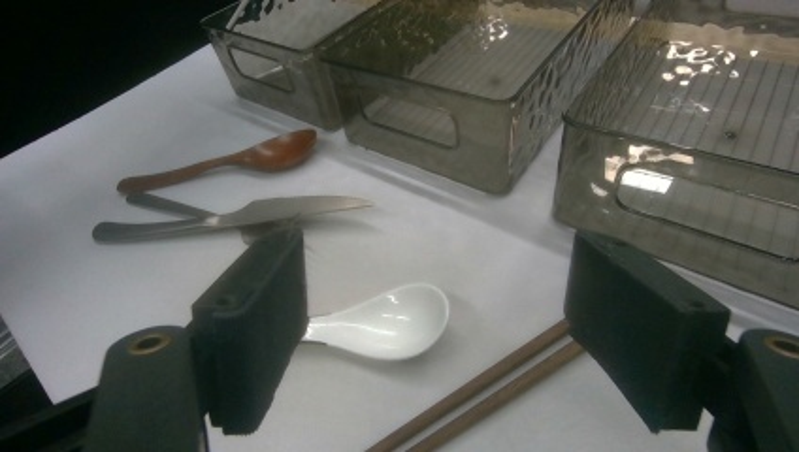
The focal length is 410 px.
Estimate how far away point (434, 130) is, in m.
0.301
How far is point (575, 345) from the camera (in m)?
0.206
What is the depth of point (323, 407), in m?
0.208
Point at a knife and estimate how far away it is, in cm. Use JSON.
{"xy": [264, 211], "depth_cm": 29.3}
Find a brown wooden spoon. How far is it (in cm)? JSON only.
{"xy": [281, 153], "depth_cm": 33.0}
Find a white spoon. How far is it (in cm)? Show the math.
Pixel: (387, 328)
Opposite edges: (334, 345), (446, 308)
Size in pixels = sqrt((446 - 334)^2 + (345 - 308)^2) = 118 px
True size ≈ 6.6 cm
Depth = focal length * true size / size in pixels = 410 * 6.6 / 118 = 22.9 cm
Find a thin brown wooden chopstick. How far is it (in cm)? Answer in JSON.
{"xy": [556, 332], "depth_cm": 21.1}
